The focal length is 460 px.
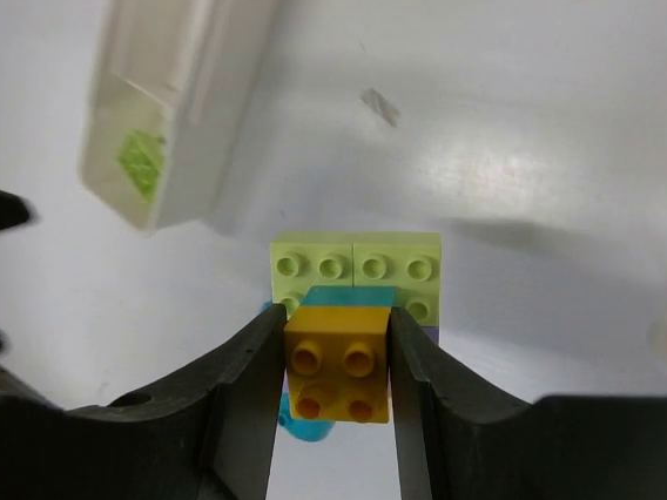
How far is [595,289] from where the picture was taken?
0.232 metres

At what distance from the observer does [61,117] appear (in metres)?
0.475

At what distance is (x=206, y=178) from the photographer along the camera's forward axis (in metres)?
0.347

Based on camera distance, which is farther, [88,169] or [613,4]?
[88,169]

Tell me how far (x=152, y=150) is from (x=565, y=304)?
297 mm

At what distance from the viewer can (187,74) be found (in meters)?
0.284

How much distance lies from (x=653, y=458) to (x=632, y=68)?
0.791 feet

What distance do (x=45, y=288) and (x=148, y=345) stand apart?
0.611 feet

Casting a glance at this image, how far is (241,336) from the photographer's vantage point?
113mm

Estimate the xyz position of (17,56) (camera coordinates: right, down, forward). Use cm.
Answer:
(-33.6, -20.6, 50.5)

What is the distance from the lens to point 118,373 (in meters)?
0.481

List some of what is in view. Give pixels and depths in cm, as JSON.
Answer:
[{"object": "yellow brick", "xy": [338, 383], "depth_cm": 13.6}, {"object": "pale green brick", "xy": [357, 265], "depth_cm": 16.4}, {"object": "cyan brick", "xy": [351, 297], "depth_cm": 15.6}]

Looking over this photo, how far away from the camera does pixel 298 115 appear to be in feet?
1.048

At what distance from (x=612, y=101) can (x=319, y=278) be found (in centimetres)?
17.1

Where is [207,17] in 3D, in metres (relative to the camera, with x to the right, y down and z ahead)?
(-0.073, -0.135, 0.271)

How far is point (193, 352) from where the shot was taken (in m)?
0.412

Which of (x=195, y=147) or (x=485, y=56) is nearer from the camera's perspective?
(x=485, y=56)

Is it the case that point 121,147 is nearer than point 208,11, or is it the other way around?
point 208,11
